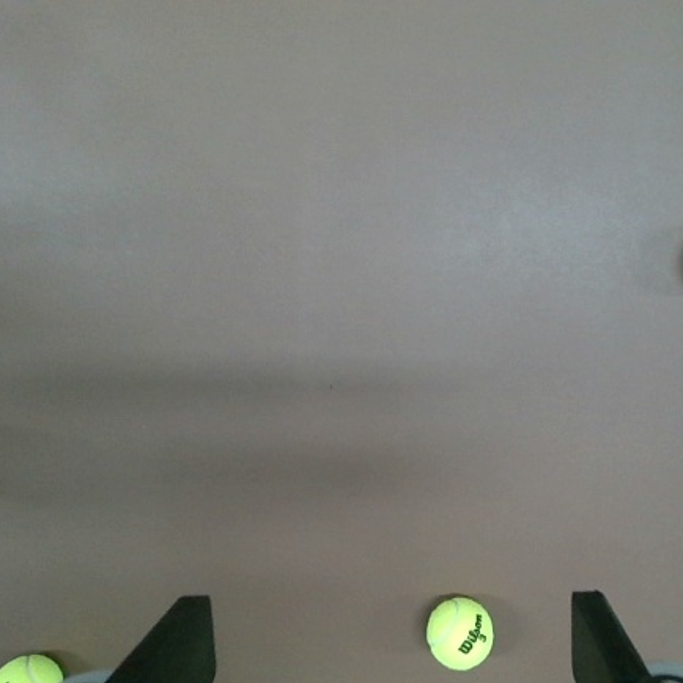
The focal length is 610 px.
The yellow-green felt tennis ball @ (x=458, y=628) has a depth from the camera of 24 inches.
